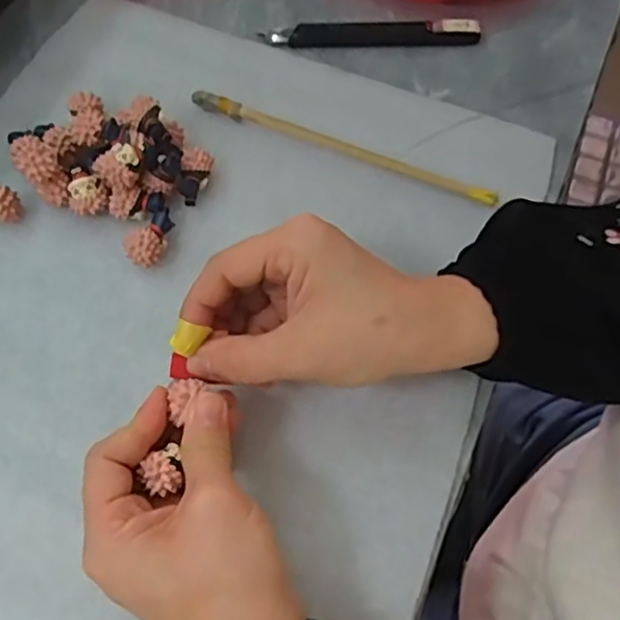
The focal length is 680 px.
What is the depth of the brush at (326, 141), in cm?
38.6
